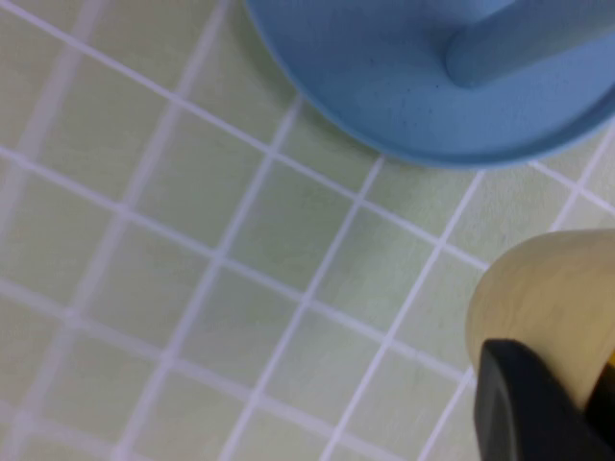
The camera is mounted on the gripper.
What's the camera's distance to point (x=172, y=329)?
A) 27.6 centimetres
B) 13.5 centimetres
A) 27.6 centimetres
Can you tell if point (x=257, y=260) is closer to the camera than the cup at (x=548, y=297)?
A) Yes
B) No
B) No
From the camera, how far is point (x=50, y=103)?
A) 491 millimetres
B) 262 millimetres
B) 262 millimetres
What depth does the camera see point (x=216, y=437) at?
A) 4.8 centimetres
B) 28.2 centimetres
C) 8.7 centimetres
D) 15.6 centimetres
B) 28.2 centimetres
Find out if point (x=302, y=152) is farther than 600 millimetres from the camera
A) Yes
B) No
B) No
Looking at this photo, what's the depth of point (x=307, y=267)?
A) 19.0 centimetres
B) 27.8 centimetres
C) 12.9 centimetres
B) 27.8 centimetres
